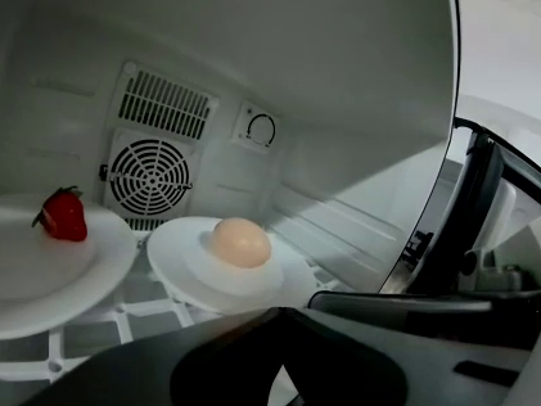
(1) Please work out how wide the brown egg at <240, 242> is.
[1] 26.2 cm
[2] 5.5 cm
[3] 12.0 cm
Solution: 2
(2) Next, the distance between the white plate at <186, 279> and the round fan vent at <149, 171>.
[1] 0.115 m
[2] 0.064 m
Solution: 1
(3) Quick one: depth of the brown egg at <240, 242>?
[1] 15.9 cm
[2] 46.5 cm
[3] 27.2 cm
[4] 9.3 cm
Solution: 1
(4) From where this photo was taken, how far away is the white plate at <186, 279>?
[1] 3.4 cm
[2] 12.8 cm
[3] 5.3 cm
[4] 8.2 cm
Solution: 2
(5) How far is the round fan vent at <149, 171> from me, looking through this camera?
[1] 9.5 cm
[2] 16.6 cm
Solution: 2
